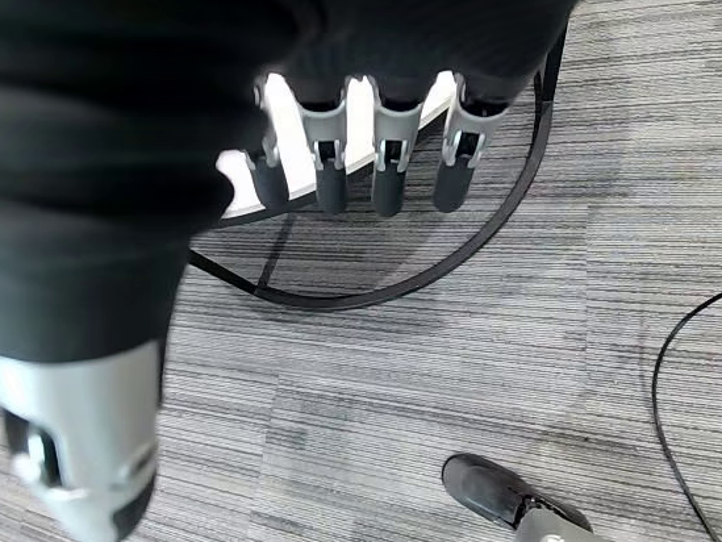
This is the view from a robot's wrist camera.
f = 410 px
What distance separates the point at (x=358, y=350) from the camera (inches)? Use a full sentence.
Along the camera's viewing axis, the point at (x=358, y=350) is 23.0 in out.
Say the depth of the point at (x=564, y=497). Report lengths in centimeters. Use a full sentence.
The camera sees the point at (x=564, y=497) at a depth of 48.4 cm.
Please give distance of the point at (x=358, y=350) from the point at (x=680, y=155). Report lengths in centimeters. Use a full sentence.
Measured point to point, the point at (x=358, y=350) and the point at (x=680, y=155) are 47.4 cm apart.
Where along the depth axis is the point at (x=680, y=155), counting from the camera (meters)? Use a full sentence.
In camera coordinates, the point at (x=680, y=155) has a depth of 0.520 m.
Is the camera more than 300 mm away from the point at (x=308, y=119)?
no
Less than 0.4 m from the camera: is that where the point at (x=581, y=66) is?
no
